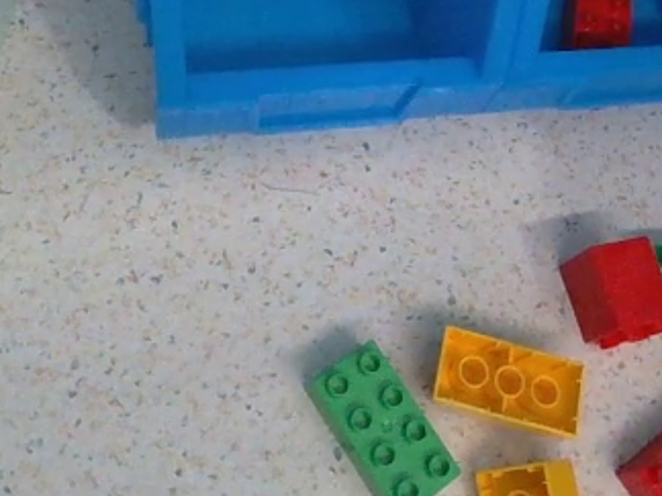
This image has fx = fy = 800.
How far does the camera sit from the green brick at x=385, y=427? 31.6 cm
How far are the gripper fingertips from the orange brick at x=509, y=382? 26.5 cm
so is the green brick at x=385, y=427 left of the tool tip or what nope
